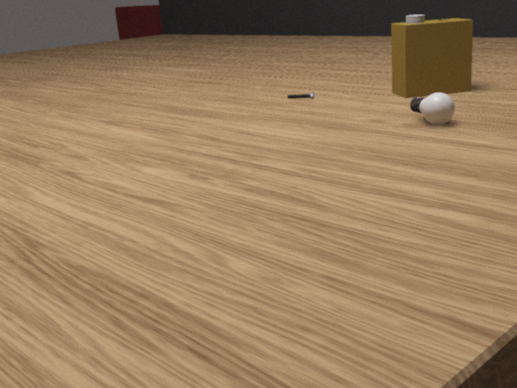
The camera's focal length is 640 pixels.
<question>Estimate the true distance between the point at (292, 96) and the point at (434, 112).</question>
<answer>about 7.5 in</answer>
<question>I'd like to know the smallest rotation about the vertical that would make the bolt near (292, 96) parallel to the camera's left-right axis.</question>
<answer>about 10°</answer>
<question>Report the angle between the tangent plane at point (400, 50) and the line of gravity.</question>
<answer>about 0°</answer>
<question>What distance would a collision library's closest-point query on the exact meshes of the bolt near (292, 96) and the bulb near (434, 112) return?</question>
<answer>about 5.6 in</answer>
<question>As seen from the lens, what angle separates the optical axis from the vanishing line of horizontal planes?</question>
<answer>about 18°</answer>
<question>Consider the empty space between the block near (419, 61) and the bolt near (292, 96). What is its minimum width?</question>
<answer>about 3.0 in</answer>
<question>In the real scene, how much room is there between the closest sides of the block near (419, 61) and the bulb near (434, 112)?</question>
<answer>about 3.7 in</answer>
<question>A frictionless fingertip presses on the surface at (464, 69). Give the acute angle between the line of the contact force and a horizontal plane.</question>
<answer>about 0°</answer>
